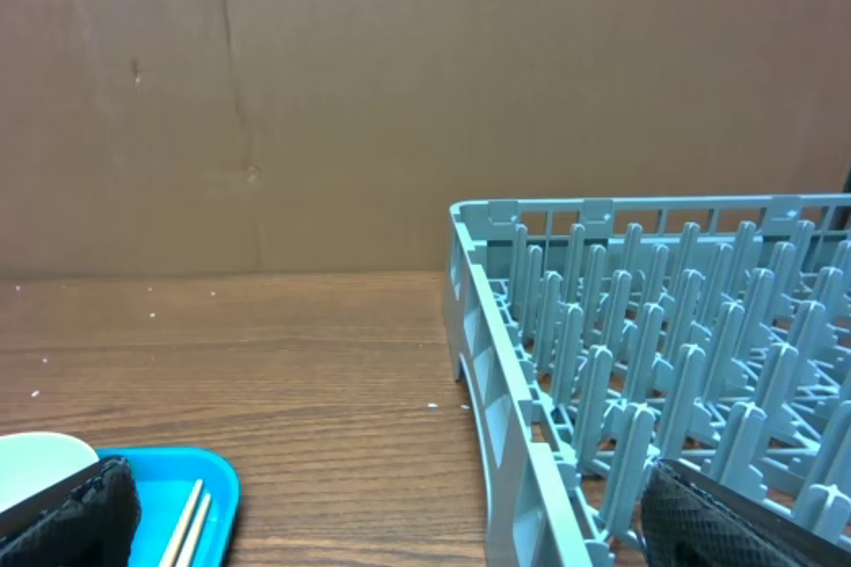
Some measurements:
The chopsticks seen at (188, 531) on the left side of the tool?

Yes

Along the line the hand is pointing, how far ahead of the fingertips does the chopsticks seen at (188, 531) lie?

Close to 14.3 centimetres.

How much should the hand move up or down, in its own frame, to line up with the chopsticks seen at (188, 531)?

Move 17.7 centimetres down.

